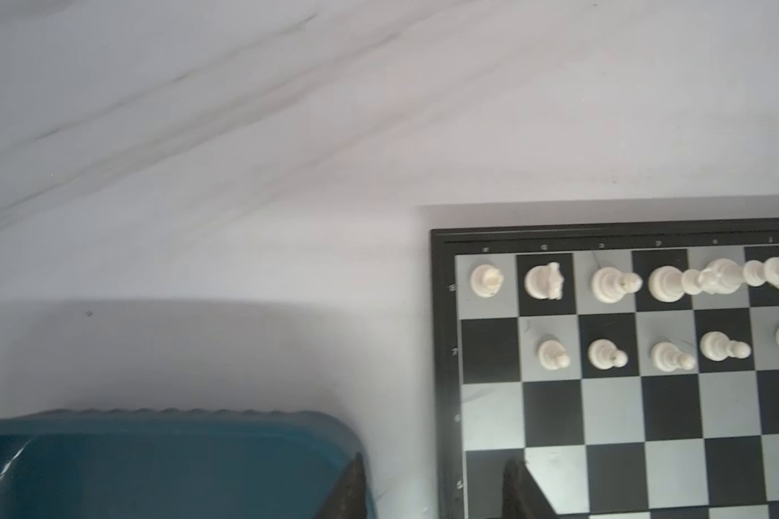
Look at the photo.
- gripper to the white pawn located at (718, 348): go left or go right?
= right
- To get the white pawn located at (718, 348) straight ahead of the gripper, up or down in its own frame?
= down
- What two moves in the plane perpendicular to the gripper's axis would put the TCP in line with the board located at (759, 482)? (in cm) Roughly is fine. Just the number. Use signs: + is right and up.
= 19, -12
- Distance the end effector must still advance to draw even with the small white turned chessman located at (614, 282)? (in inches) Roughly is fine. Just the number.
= 5
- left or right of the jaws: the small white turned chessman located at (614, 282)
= right
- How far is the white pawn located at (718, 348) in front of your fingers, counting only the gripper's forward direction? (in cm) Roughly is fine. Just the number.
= 11
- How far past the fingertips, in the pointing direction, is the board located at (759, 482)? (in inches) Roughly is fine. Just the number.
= 3
